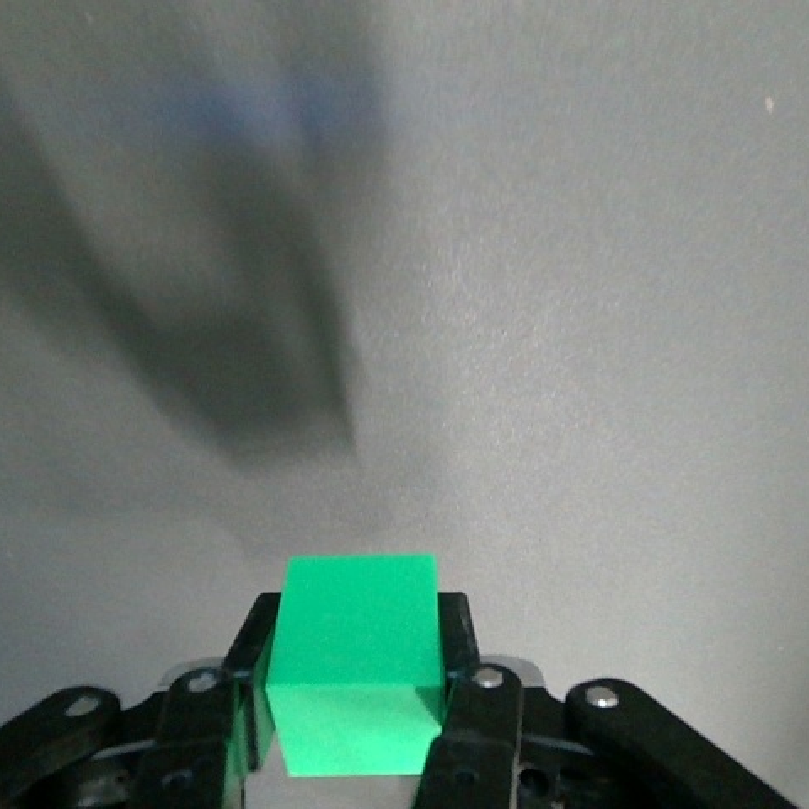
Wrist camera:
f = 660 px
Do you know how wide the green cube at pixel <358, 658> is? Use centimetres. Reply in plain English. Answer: The green cube at pixel <358, 658> has a width of 3.4 centimetres.
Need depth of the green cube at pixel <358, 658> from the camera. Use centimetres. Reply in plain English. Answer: The distance from the camera to the green cube at pixel <358, 658> is 13.0 centimetres.
